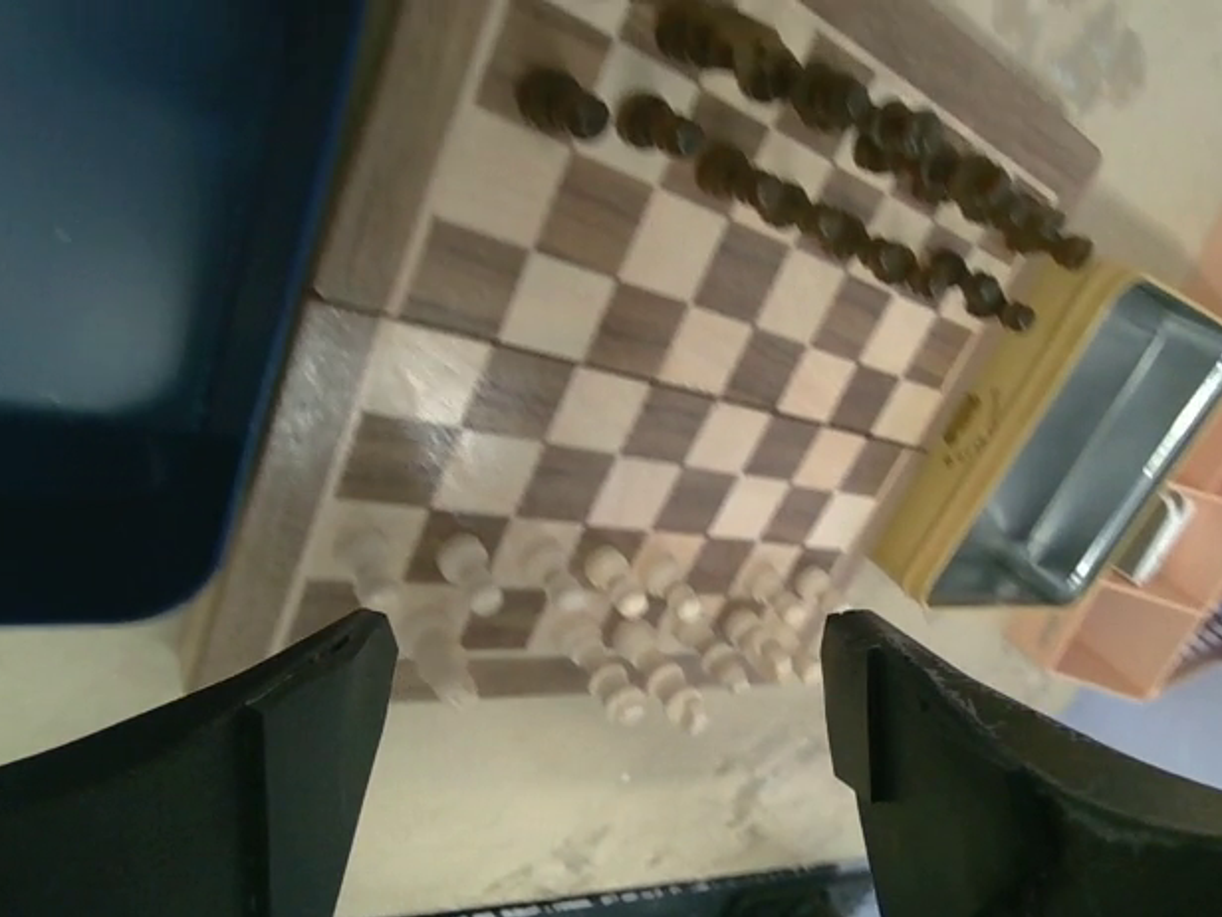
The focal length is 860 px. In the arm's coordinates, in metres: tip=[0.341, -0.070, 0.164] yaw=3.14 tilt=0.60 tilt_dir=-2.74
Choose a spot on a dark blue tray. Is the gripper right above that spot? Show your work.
Dark blue tray: at (74, 147)
Spot straight below the gripper: (391, 354)
Gap right in the picture ~ -0.057 m
Gap up in the picture ~ 0.058 m
Picture right, in the arm's axes = (cos(yaw), sin(yaw)) = (cos(3.14), sin(3.14)) = (-1.000, 0.002)
Picture up, in the arm's axes = (-sin(yaw), cos(yaw)) = (-0.002, -1.000)
Move = gap right * picture right + gap up * picture up = -0.057 * (-1.000, 0.002) + 0.058 * (-0.002, -1.000) = (0.057, -0.058) m
Goal = tip + move = (0.341, -0.070) + (0.057, -0.058) = (0.398, -0.128) m
Length of the move = sqrt(0.057**2 + (-0.058)**2) = 0.081 m
Lined up (within 0.02 m)? 0.081 >= 0.02, so no
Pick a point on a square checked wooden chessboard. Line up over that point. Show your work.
Square checked wooden chessboard: at (647, 378)
Spot straight below the gripper: (391, 354)
Gap right in the picture ~ 0.082 m
Gap up in the picture ~ -0.029 m
Picture right, in the arm's axes = (cos(yaw), sin(yaw)) = (cos(3.14), sin(3.14)) = (-1.000, 0.002)
Picture up, in the arm's axes = (-sin(yaw), cos(yaw)) = (-0.002, -1.000)
Move = gap right * picture right + gap up * picture up = 0.082 * (-1.000, 0.002) + (-0.029) * (-0.002, -1.000) = (-0.082, 0.029) m
Goal = tip + move = (0.341, -0.070) + (-0.082, 0.029) = (0.259, -0.041) m
Length of the move = sqrt((-0.082)**2 + 0.029**2) = 0.087 m
Lined up already (within 0.02 m)? 0.087 >= 0.02, so no
